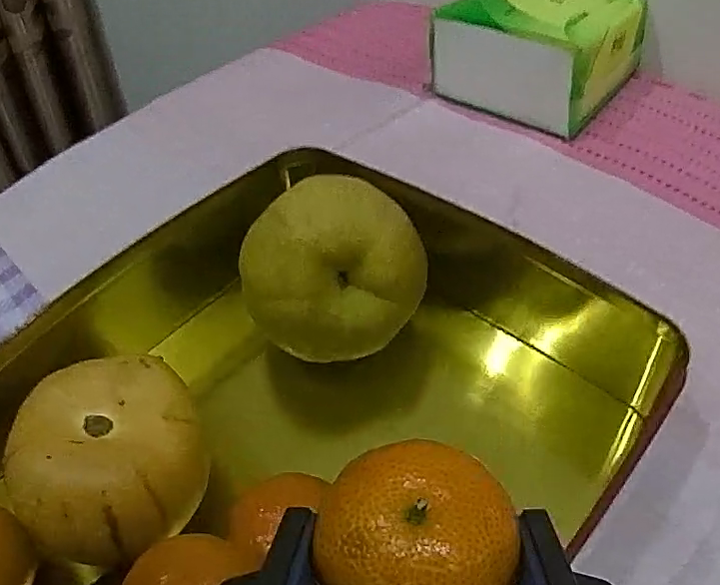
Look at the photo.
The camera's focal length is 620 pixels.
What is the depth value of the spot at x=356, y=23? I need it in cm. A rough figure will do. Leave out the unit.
48
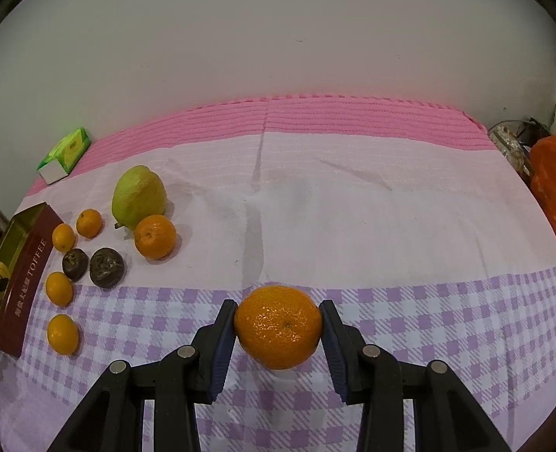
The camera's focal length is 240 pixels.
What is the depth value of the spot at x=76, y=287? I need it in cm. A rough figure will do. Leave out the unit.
19
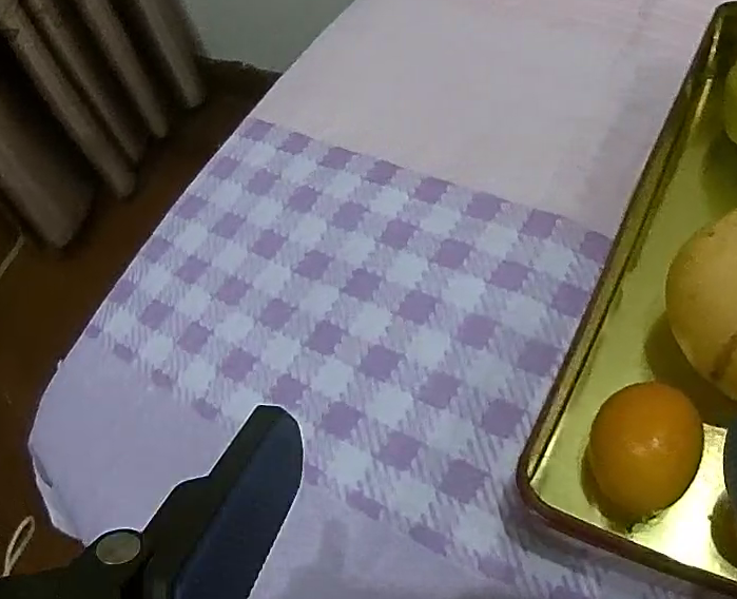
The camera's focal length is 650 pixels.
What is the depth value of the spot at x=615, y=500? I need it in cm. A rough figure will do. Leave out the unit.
18
